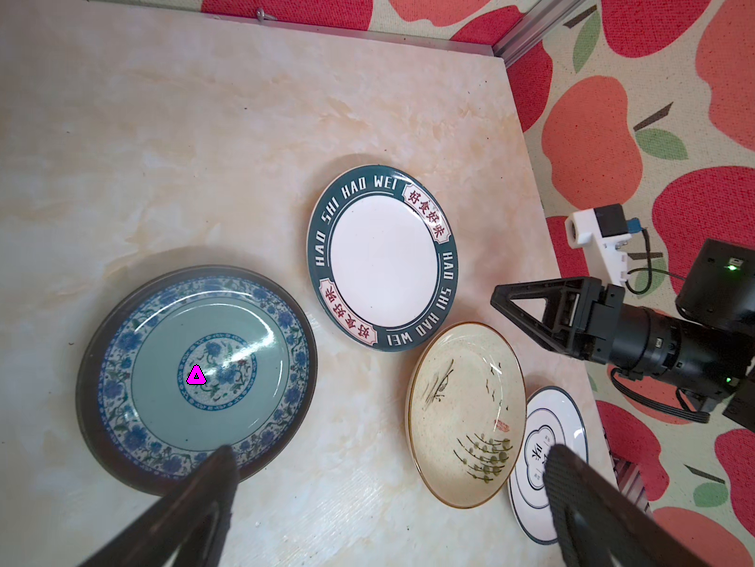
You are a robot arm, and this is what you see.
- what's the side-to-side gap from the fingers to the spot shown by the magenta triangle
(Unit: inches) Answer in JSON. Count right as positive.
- {"right_in": -5.7}
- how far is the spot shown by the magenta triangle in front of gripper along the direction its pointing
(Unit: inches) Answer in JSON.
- {"estimate_in": 4.8}
